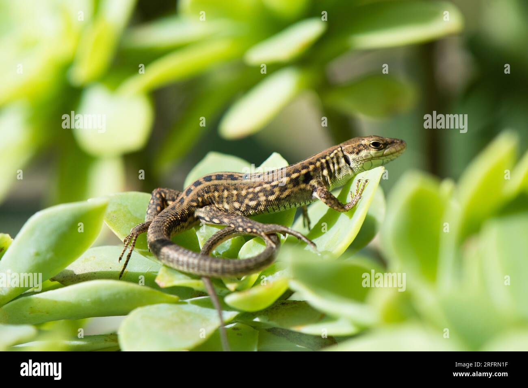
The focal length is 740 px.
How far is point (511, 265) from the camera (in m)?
0.17
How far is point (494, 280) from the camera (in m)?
0.17
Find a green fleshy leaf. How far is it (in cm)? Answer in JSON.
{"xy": [475, 201], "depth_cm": 17.6}
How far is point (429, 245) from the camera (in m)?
0.18
